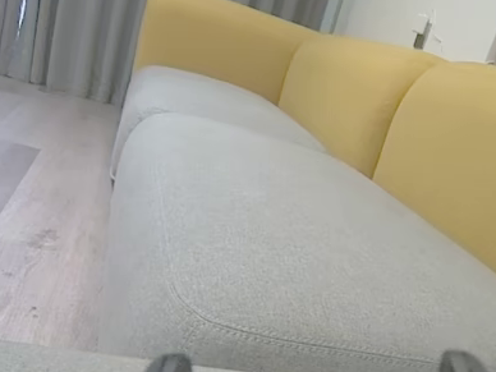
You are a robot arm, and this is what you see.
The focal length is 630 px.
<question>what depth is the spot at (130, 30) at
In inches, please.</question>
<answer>approximately 138.7 in</answer>
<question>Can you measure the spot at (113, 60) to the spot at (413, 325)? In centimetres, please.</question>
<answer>approximately 315.1 cm</answer>
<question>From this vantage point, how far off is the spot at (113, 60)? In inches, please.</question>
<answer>approximately 139.4 in</answer>
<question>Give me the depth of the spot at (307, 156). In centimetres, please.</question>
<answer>approximately 135.3 cm</answer>
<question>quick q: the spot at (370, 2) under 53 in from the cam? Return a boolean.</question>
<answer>false</answer>
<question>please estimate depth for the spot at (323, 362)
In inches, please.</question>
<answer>approximately 21.3 in</answer>
